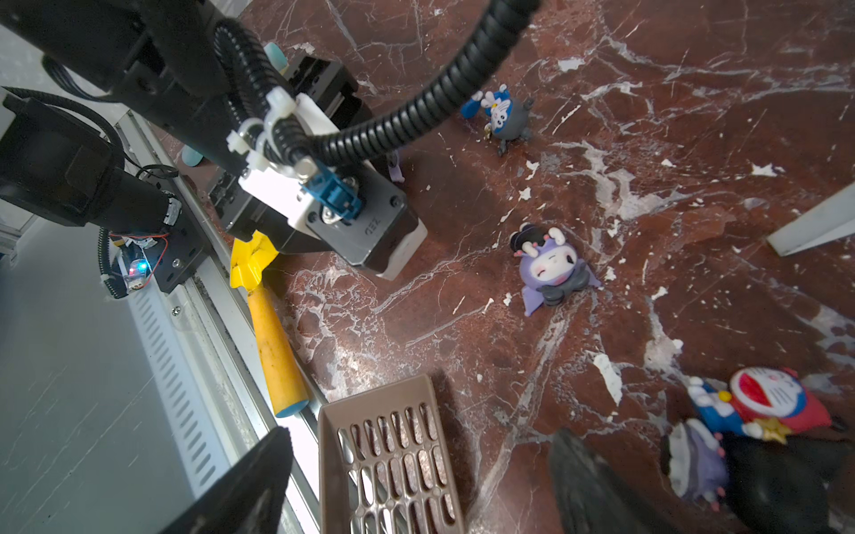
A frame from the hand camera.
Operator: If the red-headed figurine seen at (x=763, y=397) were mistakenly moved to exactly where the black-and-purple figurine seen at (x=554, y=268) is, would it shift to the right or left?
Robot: left
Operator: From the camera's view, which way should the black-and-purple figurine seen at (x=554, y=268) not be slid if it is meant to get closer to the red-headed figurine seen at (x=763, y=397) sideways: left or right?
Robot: left
